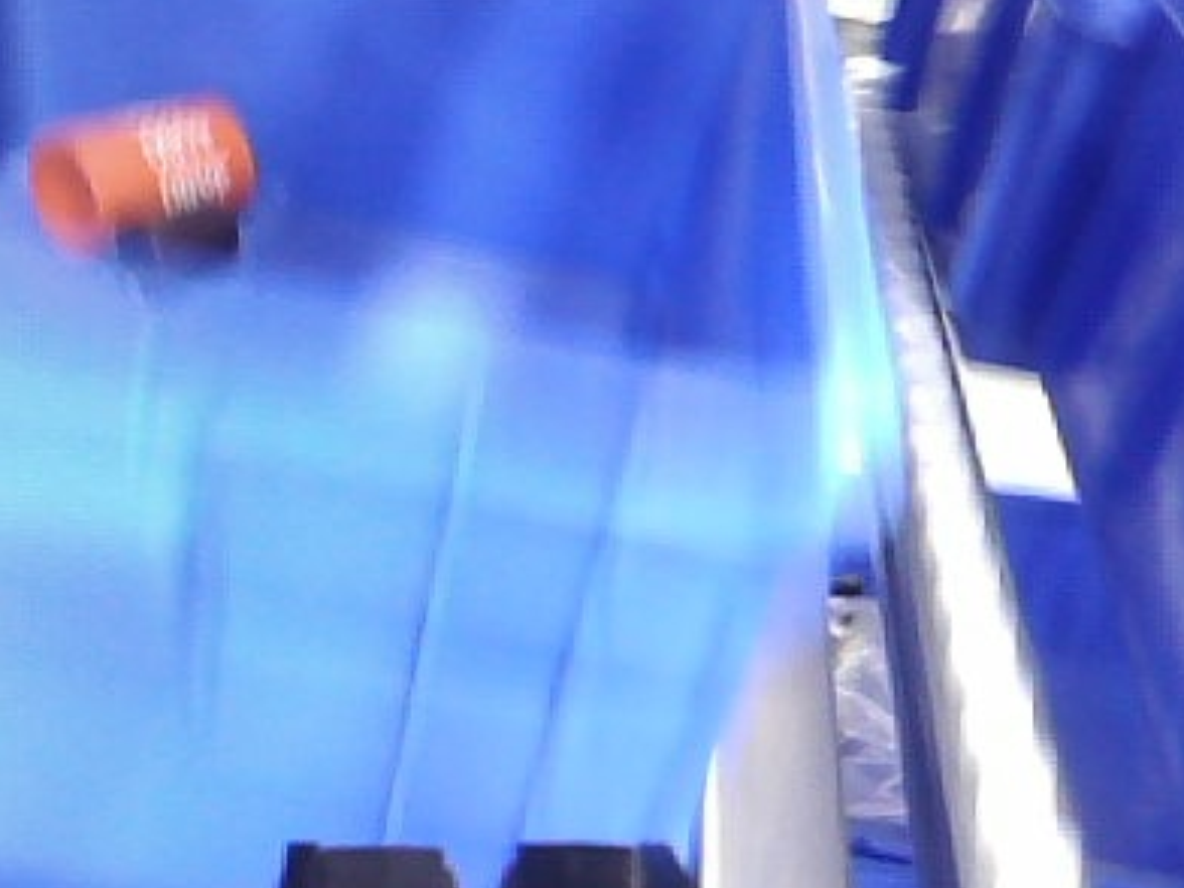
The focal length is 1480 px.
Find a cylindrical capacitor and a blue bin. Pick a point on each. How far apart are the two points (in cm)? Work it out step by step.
Cylindrical capacitor: at (146, 176), depth ≈ 57.9 cm
Blue bin: at (508, 451), depth ≈ 24.6 cm
Gap across the image ≈ 18.6 cm
Depth gap = 57.9 - 24.6 = 33.3 cm
Straight-line distance = √(gap across the image² + depth gap²) = √(18.6² + 33.3²) = 38.1 cm
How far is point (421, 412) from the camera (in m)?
0.242
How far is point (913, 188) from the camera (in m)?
0.837
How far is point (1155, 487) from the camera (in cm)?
52.3
